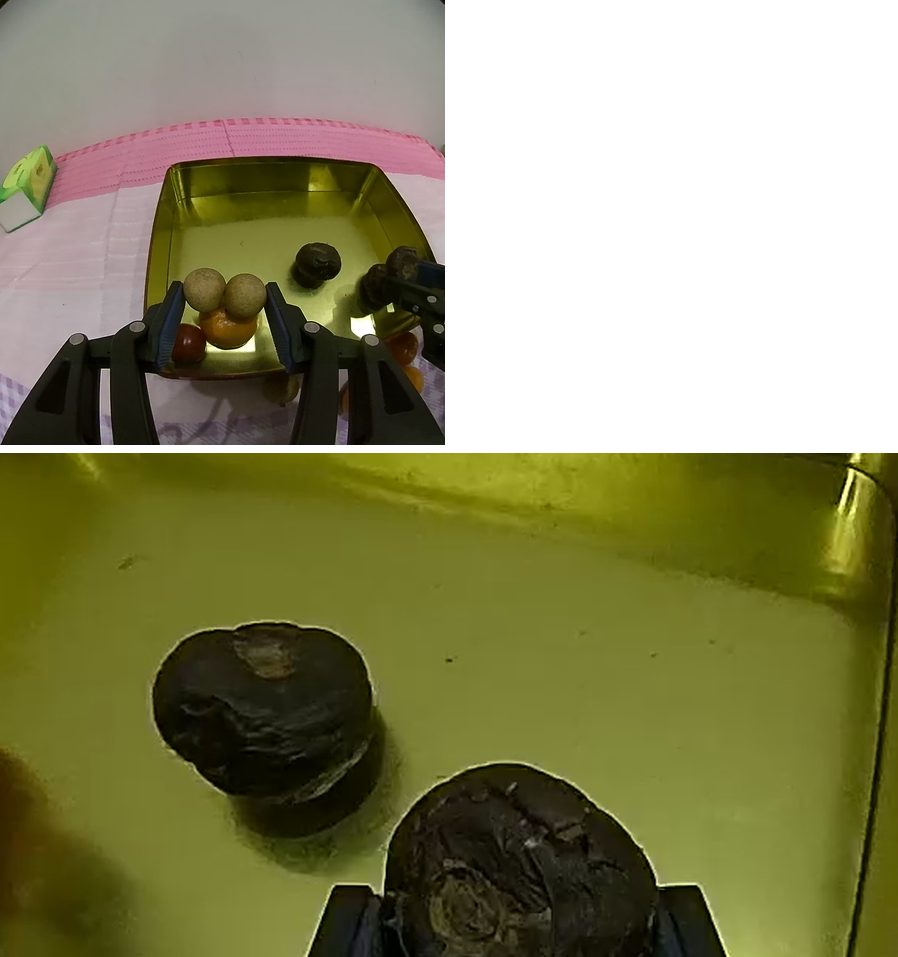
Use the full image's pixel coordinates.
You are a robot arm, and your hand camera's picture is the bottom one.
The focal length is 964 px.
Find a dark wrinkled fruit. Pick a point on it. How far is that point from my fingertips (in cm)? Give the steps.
Where the fingertips would meet: pixel (520, 933), depth: about 12.9 cm
Dark wrinkled fruit: pixel (520, 914), depth: about 10.7 cm
Ahead = object depth - fingertip depth = 10.7 - 12.9 = -2.2 cm
Right of the fingertips: about 0.0 cm
Down from the fingertips: about -0.9 cm
Straight-line distance = sqrt(ahead^2 + right^2 + down^2) = sqrt((-2.2)^2 + 0.0^2 + (-0.9)^2) = 2.4 cm
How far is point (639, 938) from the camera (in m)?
0.109
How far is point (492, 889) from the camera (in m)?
0.108
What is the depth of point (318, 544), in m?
0.212
